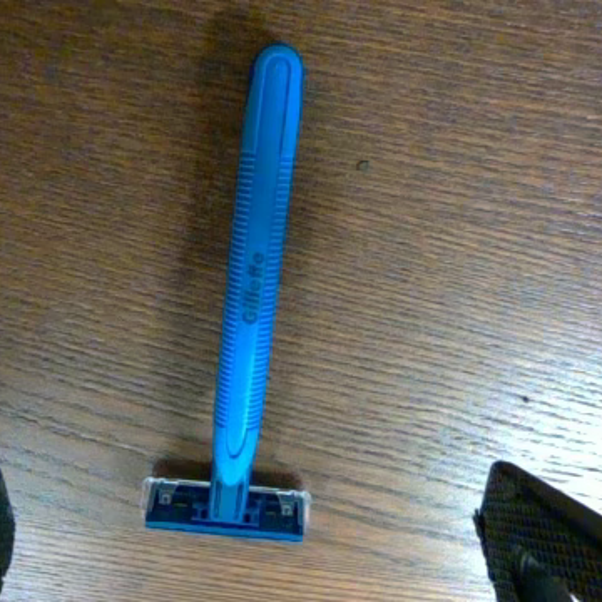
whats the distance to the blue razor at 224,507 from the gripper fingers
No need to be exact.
It's 4 cm.
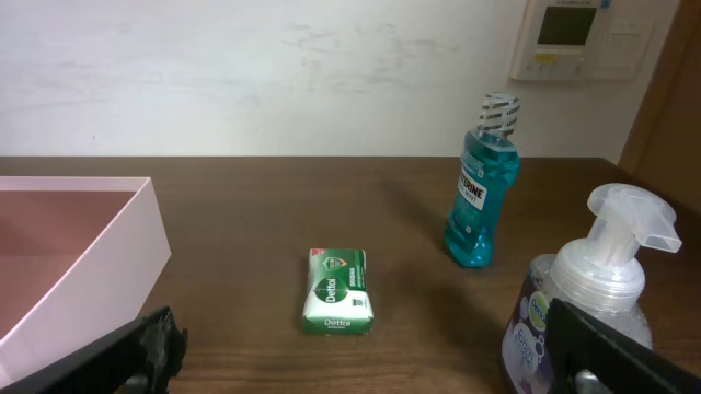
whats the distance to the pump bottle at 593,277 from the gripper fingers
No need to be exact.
It's 17 cm.
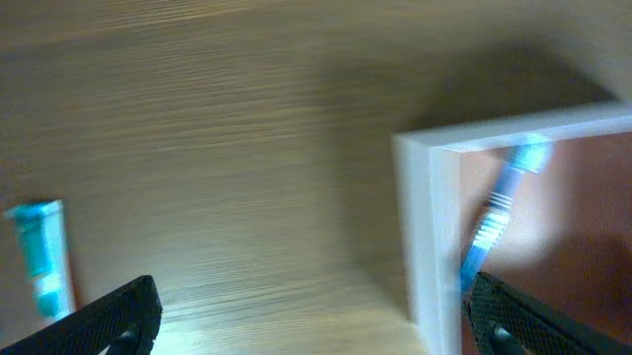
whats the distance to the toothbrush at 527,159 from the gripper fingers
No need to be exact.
It's 26 cm.
